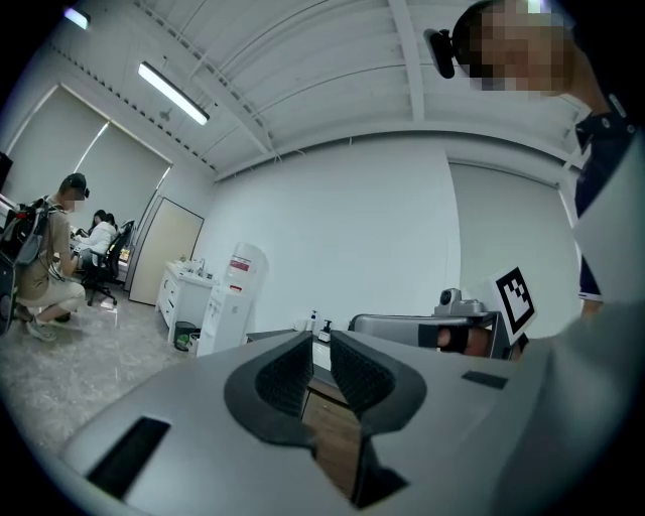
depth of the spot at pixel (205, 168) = 266.4 centimetres
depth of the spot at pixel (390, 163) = 125.4 centimetres
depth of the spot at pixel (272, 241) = 152.9 centimetres
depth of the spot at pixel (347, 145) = 159.2 centimetres
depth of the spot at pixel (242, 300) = 126.2 centimetres
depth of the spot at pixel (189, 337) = 120.4 centimetres
